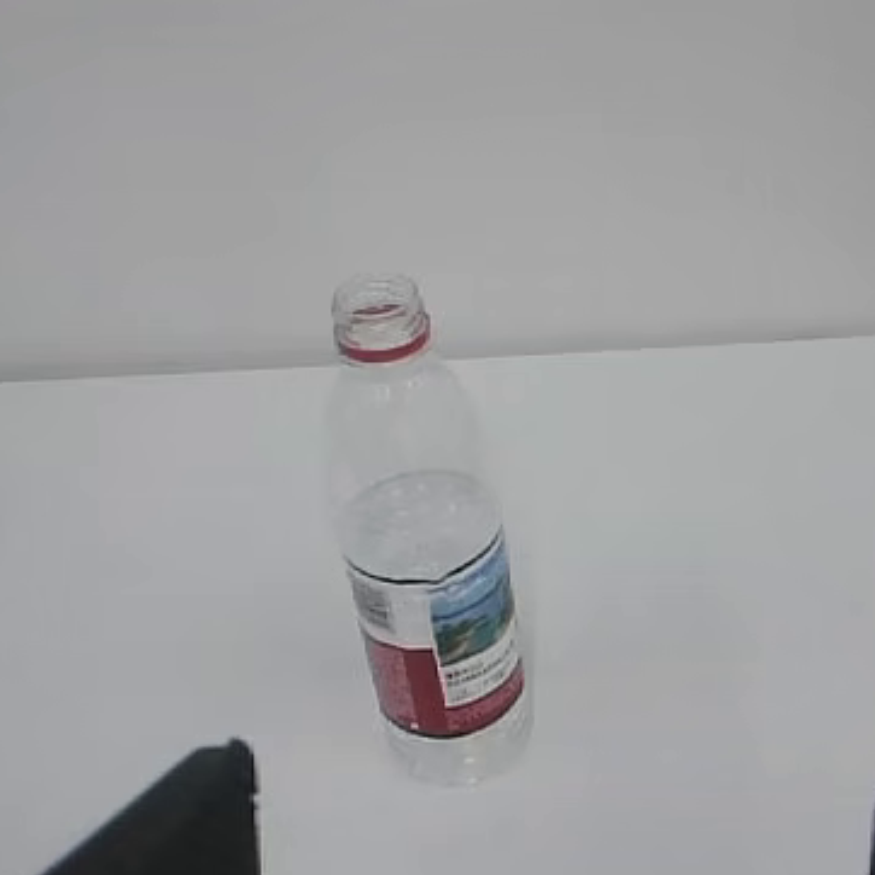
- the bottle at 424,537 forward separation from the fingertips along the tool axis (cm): 27.4
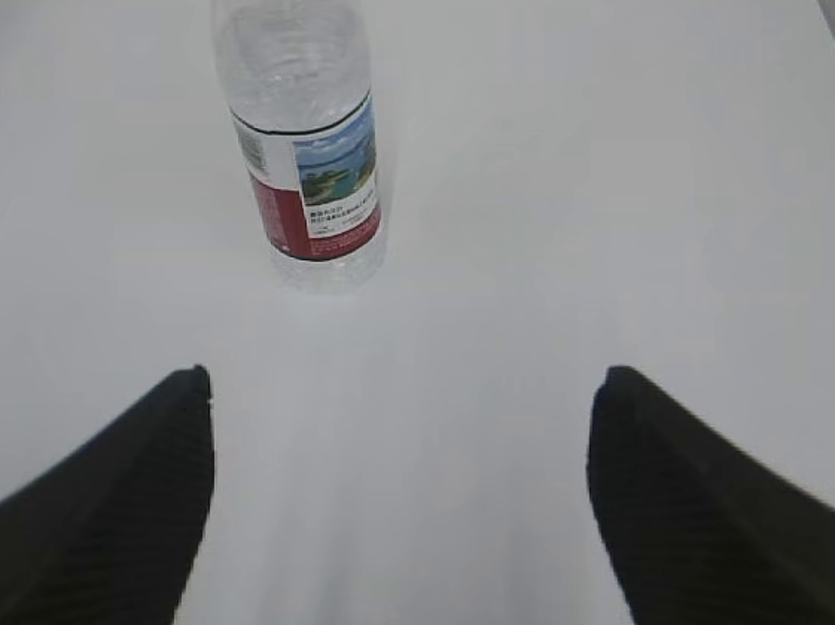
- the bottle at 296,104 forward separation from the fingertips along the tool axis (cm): 18.8
